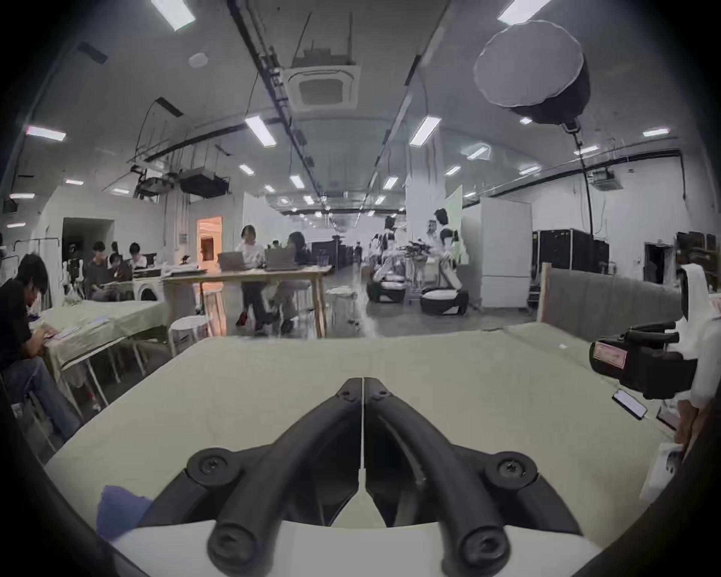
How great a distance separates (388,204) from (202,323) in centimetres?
829.3

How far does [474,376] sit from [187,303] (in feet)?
9.00

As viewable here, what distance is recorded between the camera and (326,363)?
2.442 ft

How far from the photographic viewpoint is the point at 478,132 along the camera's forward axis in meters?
4.89

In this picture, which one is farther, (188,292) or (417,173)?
(417,173)

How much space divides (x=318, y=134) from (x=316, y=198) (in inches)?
108.48

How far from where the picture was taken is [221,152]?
5.76 meters

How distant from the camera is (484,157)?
6.03 m

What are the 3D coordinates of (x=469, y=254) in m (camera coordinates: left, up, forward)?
(-1.821, 0.587, 3.258)

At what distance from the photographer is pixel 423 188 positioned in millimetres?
5437

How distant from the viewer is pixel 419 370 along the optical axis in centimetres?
69.1

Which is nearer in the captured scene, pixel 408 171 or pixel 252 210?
pixel 408 171

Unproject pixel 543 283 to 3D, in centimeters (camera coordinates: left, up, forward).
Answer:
(-113.7, 3.6, 101.4)

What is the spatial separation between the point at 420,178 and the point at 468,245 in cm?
316.7

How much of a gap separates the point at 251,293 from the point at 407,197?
4.92m

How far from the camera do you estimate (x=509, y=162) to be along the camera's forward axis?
19.521ft

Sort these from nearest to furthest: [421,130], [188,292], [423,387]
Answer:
1. [423,387]
2. [188,292]
3. [421,130]

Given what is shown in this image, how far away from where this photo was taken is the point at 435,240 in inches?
114.08

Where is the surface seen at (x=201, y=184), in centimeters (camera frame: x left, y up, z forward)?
(464.6, 304.2, 459.5)

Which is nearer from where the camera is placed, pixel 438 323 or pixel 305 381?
pixel 305 381

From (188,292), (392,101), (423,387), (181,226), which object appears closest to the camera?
(423,387)

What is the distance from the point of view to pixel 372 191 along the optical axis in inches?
319.32

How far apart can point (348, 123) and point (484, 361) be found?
6.90m
